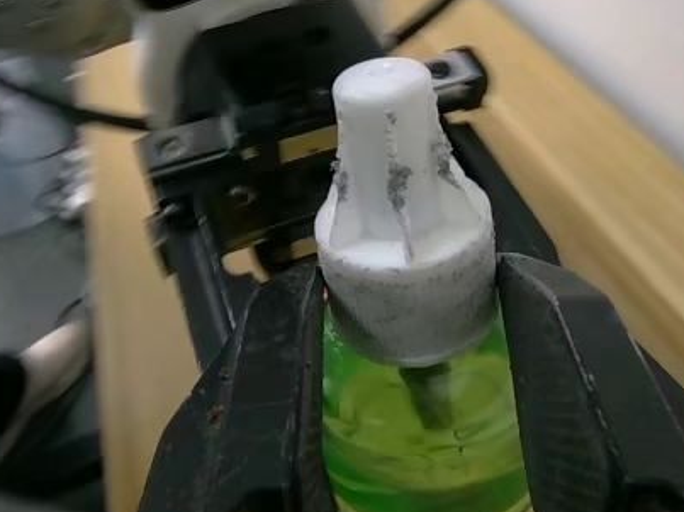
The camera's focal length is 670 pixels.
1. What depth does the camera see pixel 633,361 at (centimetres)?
6.8 cm
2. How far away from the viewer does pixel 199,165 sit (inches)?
5.3 in
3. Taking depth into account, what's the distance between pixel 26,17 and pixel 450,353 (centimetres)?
16.8 cm
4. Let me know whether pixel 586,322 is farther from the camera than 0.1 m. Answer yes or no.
no
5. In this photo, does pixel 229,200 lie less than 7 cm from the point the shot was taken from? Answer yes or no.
no
